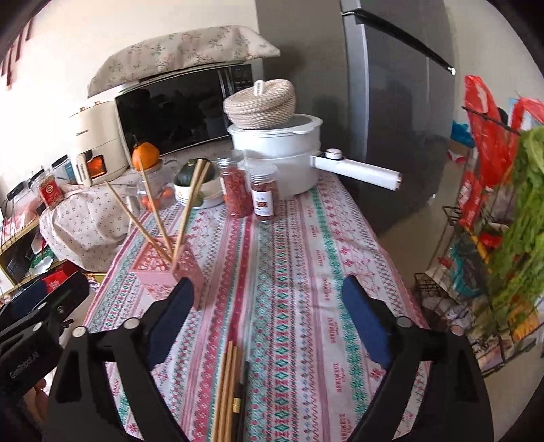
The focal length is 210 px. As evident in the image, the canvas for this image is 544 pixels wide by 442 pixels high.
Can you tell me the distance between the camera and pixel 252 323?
0.28 meters

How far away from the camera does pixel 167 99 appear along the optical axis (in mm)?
498

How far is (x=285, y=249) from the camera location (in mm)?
392

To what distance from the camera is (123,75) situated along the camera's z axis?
0.36m

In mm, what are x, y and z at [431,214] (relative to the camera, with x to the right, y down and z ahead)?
(906, -57, 905)

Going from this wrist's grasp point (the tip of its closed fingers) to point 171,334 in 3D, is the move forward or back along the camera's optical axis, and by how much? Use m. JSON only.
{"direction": "back", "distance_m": 0.050}

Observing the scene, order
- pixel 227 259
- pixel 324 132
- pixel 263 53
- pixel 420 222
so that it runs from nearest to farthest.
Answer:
pixel 227 259, pixel 263 53, pixel 324 132, pixel 420 222

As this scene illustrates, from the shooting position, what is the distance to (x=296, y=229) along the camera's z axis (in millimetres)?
432

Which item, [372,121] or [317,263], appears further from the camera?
[372,121]

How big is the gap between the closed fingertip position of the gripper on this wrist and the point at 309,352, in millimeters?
173

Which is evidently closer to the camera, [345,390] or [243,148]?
[345,390]

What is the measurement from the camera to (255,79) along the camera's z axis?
0.58 metres

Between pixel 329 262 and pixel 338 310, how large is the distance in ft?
0.33

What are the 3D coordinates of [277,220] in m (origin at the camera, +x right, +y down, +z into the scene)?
(0.021, -0.011, 0.472)

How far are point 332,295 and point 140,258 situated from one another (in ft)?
0.97

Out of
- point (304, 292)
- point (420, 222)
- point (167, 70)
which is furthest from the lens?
point (420, 222)

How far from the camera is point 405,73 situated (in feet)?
1.40

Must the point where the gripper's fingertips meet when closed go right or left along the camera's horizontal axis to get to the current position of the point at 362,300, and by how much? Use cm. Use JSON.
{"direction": "right", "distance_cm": 4.0}

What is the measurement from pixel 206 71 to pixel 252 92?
210mm

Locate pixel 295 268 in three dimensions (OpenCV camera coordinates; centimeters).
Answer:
(4.7, 7.4, 35.5)

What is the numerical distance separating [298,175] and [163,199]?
401mm

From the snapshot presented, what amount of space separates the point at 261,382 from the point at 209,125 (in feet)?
2.25

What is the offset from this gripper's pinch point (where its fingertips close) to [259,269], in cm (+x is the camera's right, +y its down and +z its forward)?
(-1.7, 4.1, 23.3)

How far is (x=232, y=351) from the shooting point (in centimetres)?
24.1

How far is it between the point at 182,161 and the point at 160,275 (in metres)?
0.51

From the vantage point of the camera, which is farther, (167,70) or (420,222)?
(420,222)

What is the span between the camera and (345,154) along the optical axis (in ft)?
1.95
